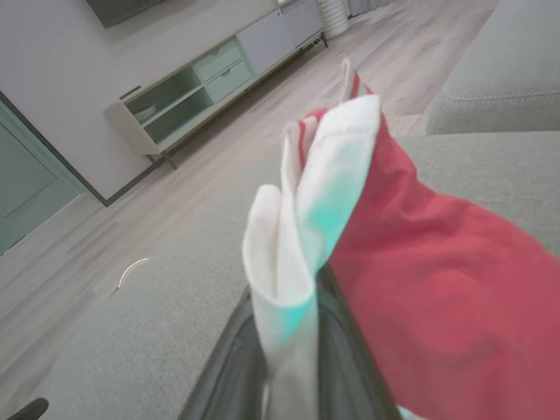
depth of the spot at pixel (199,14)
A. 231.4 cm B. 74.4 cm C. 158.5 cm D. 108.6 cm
A
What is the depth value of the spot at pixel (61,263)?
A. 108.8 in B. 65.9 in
B
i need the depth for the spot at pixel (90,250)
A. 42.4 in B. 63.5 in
B
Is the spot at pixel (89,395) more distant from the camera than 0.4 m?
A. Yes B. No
B
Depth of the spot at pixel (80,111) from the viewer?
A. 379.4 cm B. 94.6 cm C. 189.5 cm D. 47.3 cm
C
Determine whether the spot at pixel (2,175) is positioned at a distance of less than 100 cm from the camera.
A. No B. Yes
A
